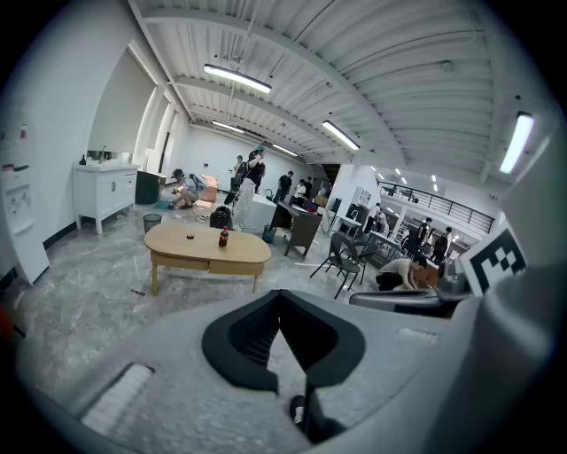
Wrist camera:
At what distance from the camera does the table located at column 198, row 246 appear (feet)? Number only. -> 2.9
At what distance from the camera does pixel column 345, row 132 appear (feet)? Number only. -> 9.3
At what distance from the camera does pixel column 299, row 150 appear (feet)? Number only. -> 17.0
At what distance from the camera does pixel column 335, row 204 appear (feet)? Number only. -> 15.9
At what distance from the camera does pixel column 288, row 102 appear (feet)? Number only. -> 7.9
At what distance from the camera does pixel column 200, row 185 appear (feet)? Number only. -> 8.7
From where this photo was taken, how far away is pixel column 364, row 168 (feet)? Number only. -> 14.0
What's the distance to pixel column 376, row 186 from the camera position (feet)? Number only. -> 17.9
